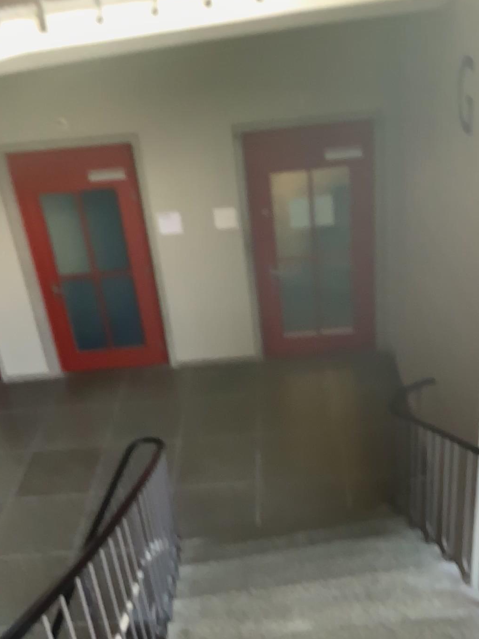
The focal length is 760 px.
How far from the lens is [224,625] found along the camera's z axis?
3742 millimetres

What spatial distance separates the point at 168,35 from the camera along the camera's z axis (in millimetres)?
4102

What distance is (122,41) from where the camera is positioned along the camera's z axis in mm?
4024

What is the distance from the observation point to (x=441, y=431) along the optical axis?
15.9ft

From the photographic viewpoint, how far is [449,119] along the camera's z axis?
4.27 m

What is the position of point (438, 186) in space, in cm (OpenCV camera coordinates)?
(121, -81, 460)

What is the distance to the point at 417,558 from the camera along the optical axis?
447cm

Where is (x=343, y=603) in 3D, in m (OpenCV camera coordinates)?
(0.54, 1.48, 3.87)

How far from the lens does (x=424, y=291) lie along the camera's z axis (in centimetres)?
496

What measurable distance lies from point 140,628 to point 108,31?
115 inches

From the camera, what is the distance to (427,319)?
193 inches

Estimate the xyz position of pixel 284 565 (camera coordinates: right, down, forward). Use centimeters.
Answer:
(27, 149, 453)

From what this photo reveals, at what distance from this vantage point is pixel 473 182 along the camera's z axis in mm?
4108
